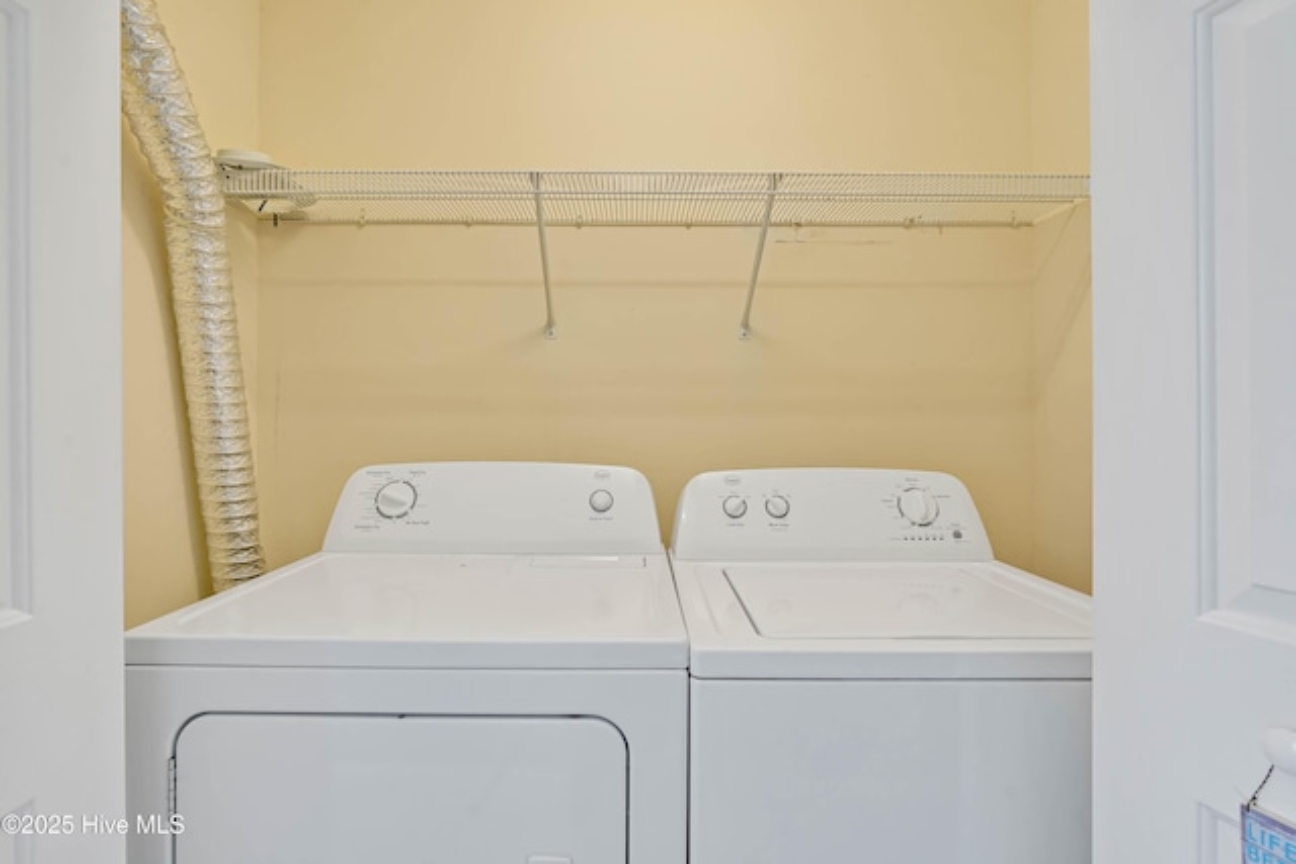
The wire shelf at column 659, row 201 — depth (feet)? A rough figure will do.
5ft.

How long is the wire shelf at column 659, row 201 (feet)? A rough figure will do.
6ft.

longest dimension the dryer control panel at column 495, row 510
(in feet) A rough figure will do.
2ft.

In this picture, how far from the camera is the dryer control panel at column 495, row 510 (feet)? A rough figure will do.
5ft.

